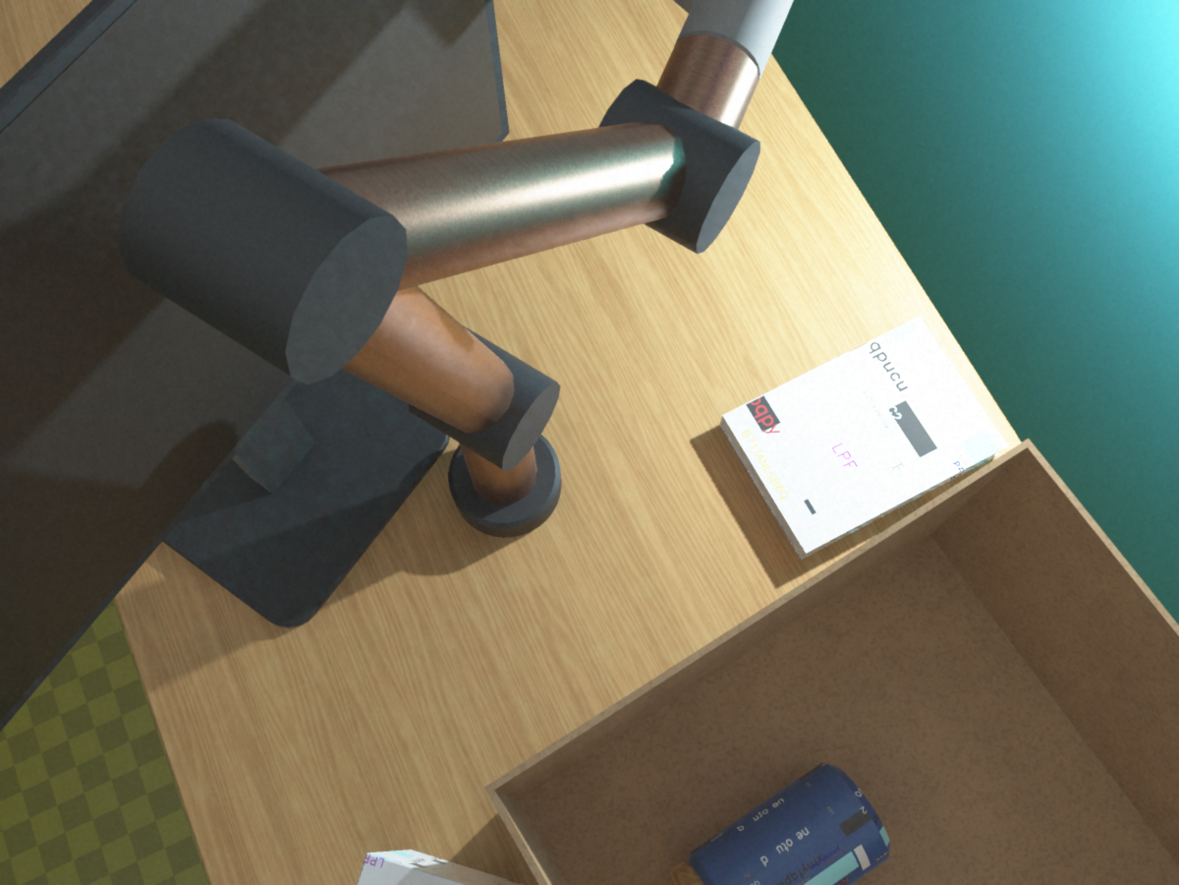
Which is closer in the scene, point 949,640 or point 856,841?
point 856,841

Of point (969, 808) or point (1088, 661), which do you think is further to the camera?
point (969, 808)

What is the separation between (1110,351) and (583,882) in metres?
0.794

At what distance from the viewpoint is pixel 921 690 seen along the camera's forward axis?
867mm

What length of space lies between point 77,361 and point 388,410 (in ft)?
1.205

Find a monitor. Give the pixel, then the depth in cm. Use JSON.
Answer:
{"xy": [156, 375], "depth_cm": 65.8}

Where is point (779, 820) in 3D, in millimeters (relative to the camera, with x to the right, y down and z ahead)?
(132, 262, 771)

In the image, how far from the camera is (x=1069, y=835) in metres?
0.832

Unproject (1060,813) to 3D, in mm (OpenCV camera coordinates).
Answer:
(354, 279, 837)

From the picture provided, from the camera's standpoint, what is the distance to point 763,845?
2.497ft

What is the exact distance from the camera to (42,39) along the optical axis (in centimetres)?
108.2

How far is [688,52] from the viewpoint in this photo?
24.35 inches

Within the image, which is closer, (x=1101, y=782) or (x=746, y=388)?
(x=1101, y=782)

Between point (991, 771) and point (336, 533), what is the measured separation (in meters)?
0.545

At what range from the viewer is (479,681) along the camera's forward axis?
87.4cm

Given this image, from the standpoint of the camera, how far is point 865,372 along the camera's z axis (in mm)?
935

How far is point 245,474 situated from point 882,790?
566mm

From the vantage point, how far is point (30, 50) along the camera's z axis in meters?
1.077
